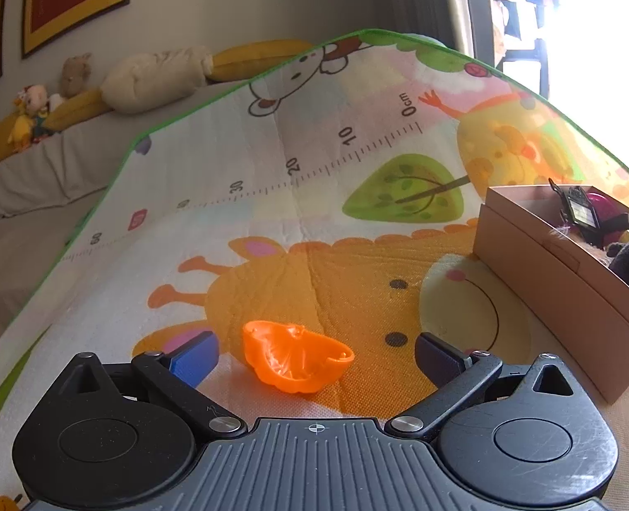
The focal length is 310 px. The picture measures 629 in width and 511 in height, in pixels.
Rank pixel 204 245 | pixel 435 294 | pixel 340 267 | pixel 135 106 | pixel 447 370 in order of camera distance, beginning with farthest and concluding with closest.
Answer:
pixel 135 106, pixel 204 245, pixel 340 267, pixel 435 294, pixel 447 370

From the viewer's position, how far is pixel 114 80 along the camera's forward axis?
739mm

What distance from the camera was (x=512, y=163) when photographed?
14.11 inches

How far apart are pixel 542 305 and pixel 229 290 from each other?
24.5cm

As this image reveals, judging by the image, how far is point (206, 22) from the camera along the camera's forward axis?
916 mm

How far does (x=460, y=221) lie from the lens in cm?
33.8

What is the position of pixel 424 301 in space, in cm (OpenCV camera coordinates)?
(8.4, 3.4, 22.4)

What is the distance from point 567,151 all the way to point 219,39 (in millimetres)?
1199

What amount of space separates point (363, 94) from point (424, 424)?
0.49m

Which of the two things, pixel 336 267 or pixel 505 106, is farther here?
pixel 505 106

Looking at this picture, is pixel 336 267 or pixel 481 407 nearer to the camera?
pixel 481 407

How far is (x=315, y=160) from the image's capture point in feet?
1.54

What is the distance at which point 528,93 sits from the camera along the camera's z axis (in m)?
0.36

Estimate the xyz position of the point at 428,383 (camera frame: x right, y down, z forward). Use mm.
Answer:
(67, 75, 161)

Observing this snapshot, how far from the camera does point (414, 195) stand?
39.6 centimetres

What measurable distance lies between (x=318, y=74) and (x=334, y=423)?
573 millimetres

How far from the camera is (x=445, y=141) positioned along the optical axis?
0.39m

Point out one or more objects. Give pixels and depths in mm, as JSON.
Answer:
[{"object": "orange shell", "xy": [298, 357], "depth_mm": 159}]
